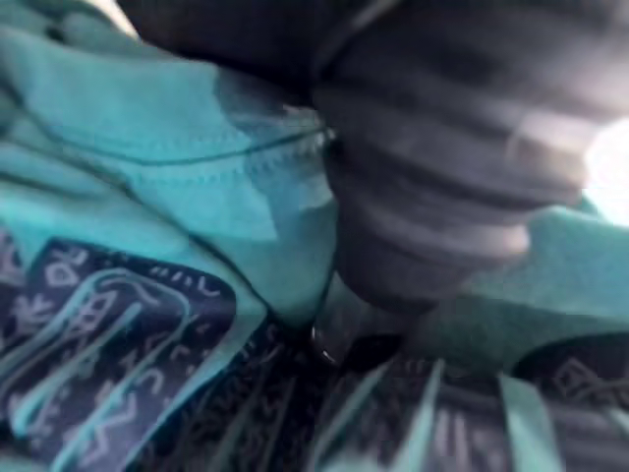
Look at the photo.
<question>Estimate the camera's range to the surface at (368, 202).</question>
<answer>I'd say 6.7 cm.</answer>
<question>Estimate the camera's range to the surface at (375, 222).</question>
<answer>I'd say 6.6 cm.</answer>
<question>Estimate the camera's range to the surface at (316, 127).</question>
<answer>I'd say 8.8 cm.</answer>
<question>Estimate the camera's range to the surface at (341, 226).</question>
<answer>I'd say 7.3 cm.</answer>
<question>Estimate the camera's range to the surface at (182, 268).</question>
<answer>I'd say 7.9 cm.</answer>
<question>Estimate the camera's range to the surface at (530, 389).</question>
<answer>I'd say 7.4 cm.</answer>
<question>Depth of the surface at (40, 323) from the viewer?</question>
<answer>Depth: 7.4 cm.</answer>
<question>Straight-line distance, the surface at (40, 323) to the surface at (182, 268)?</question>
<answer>Just about 3.6 cm.</answer>
